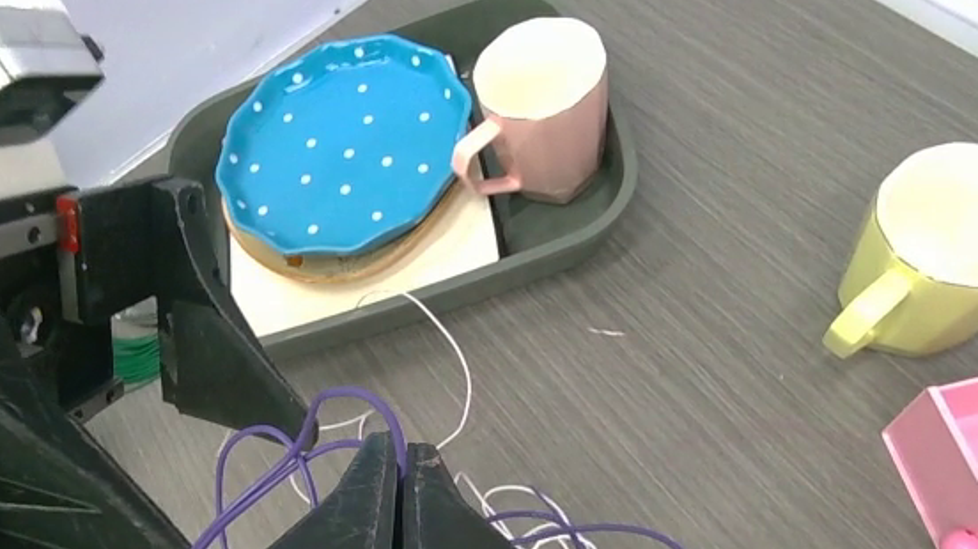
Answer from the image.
width of the pink cup? -> 8.3 cm
Is the dotted blue plate more than 10 cm in width? True or false? -> true
Which is farther away in this picture, the dotted blue plate or the pink cup? -> Looks like the dotted blue plate.
What's the distance from my viewpoint to the pink box? -> Its depth is about 35.2 cm.
